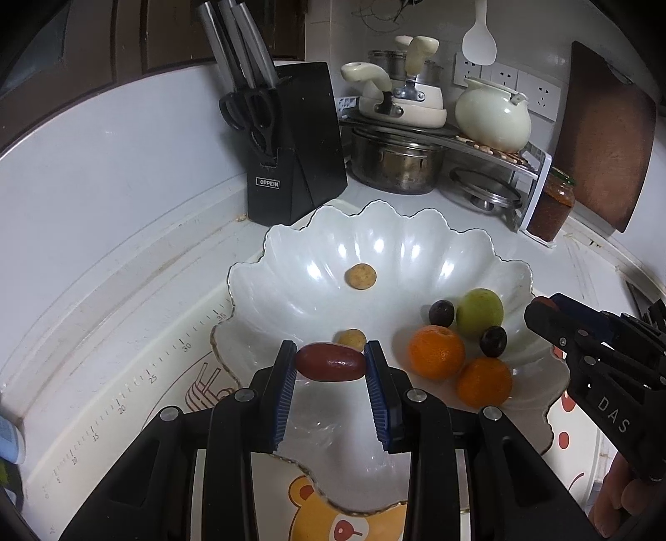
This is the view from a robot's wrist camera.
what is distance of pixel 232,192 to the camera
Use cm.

35.5 cm.

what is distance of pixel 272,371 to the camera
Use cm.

9.1 cm.

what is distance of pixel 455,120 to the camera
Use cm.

40.7 cm.

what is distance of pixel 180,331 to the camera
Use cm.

22.9 cm.

